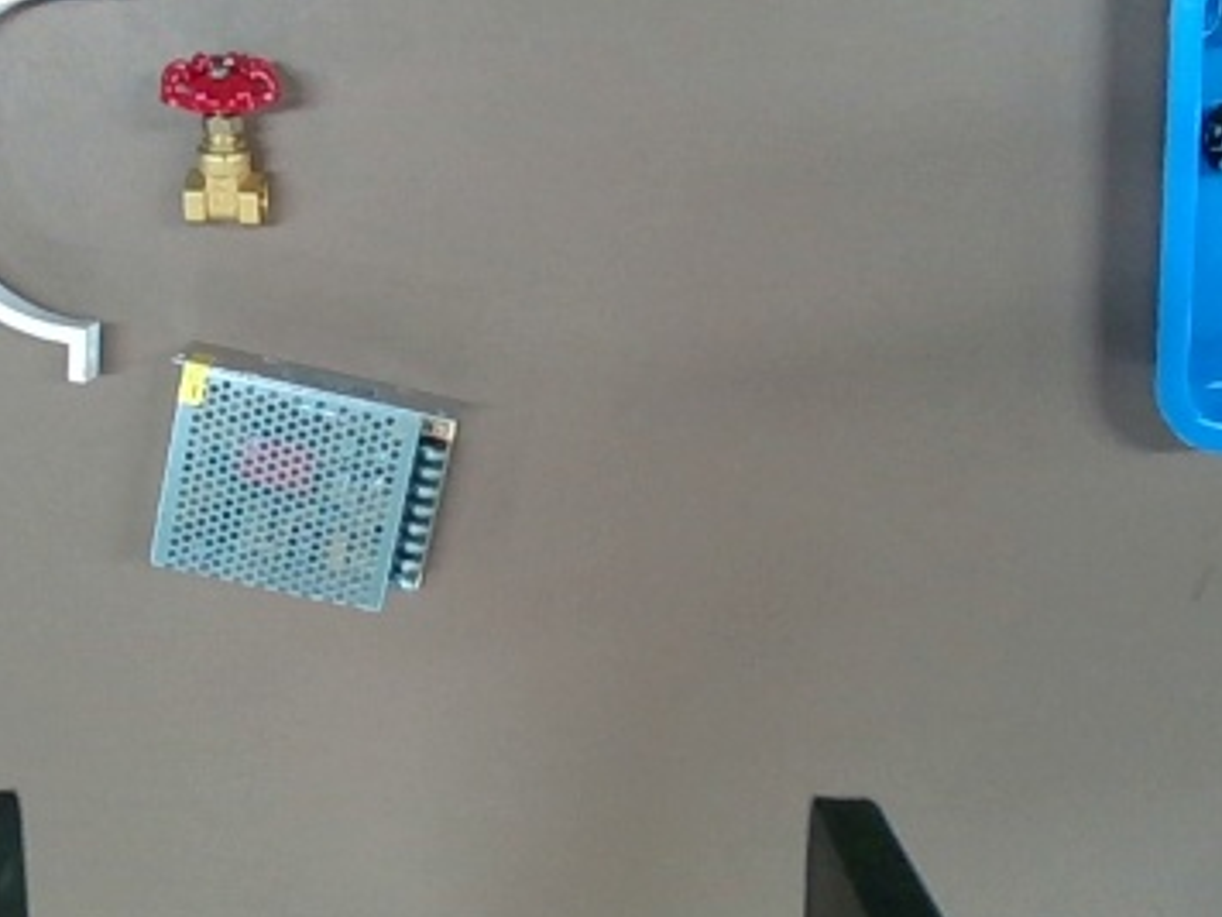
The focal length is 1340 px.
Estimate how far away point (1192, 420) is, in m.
0.601
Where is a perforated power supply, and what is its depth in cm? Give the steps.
Position in the image: (307, 472)
Edges: (170, 453), (435, 511)
Apparent size = √((435 − 170)² + (511 − 453)²) = 271 px
Physical size ≈ 12.5 cm
Distance from the camera = focal length × physical size / apparent size = 1340 × 12.5 / 271 = 61.8 cm
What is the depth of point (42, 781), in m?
0.681
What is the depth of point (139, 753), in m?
0.677
